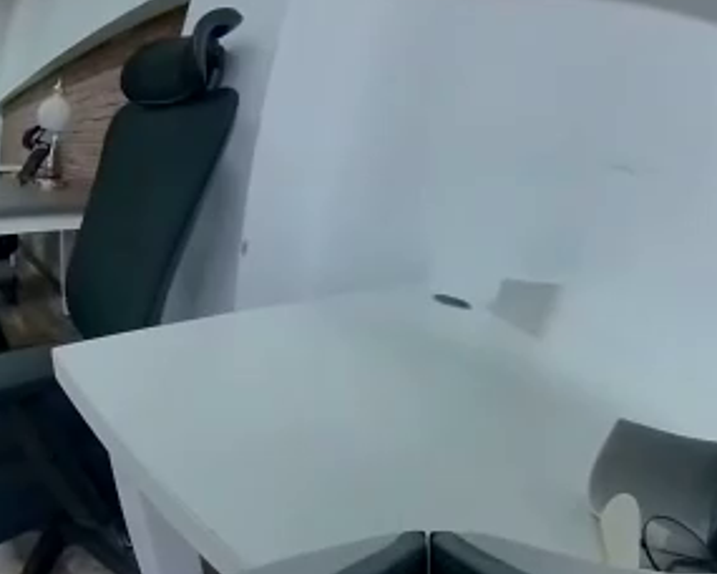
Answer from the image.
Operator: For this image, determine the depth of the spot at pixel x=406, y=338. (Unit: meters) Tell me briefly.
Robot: 0.410m, roughly.
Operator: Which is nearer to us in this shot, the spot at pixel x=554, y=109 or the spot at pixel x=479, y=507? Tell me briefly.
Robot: Should be the spot at pixel x=479, y=507.
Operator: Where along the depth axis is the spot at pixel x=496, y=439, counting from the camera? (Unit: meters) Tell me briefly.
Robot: Depth: 0.237m.
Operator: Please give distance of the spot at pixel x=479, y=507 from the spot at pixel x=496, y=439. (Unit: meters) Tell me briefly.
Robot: I get 0.077m.
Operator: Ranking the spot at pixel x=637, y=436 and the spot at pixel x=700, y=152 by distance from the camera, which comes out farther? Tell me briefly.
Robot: That would be the spot at pixel x=700, y=152.
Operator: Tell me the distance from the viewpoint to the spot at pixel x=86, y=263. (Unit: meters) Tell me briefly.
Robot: Roughly 0.764m from the viewpoint.
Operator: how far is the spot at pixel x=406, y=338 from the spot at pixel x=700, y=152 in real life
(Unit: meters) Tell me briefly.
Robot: 0.522m or so.
